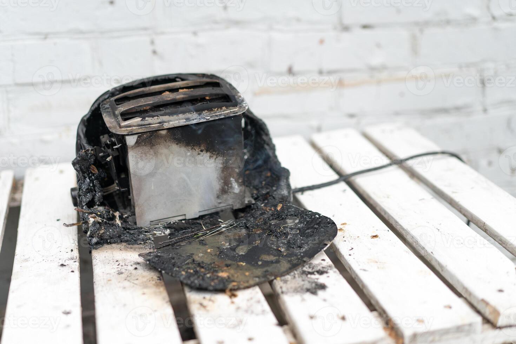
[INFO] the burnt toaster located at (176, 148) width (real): 23 centimeters
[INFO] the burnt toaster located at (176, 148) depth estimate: 104 centimeters
